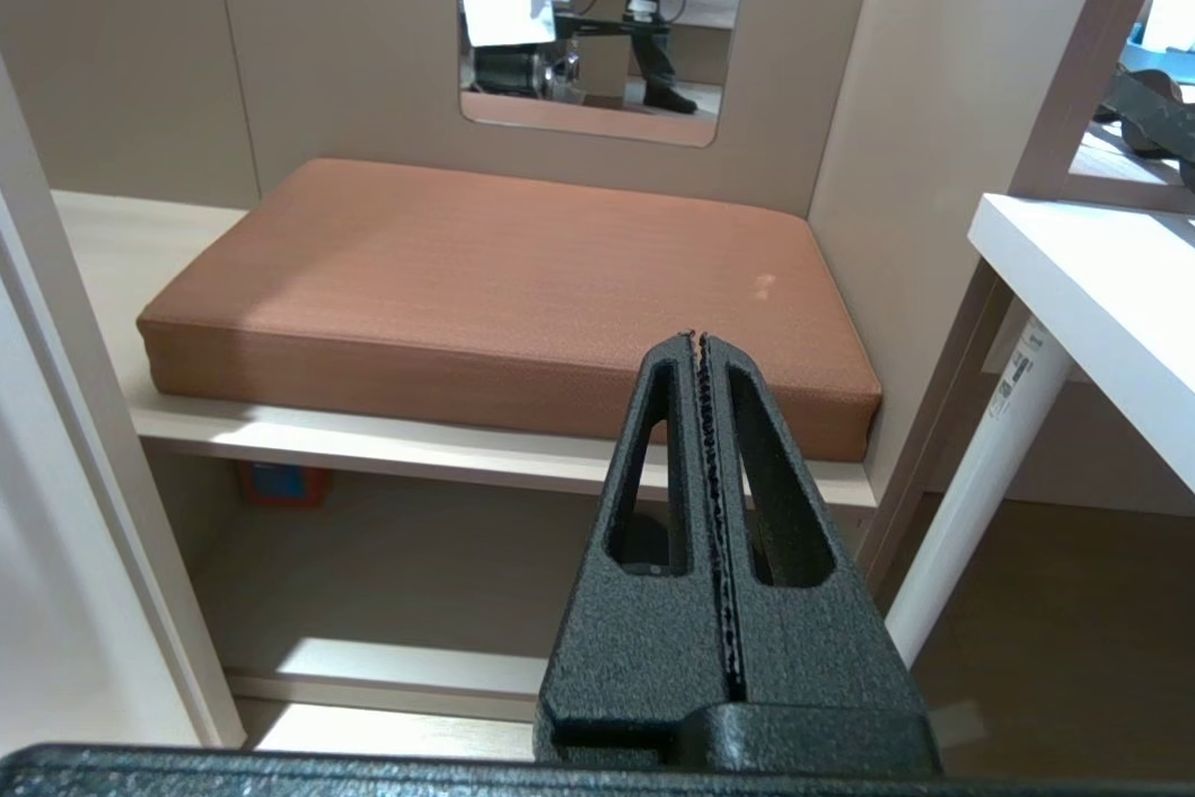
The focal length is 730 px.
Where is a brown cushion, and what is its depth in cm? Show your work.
Position in the image: (509, 271)
Opposite edges: (184, 269), (858, 339)
Apparent span = sqrt((858 - 184)**2 + (339 - 269)**2) = 678 px
Real span ~ 66.8 cm
Distance = focal length * real span / apparent span = 730 * 66.8 / 678 = 71.9 cm
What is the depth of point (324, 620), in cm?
91.3
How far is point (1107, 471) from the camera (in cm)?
140.0
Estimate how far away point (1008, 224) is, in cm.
46.5
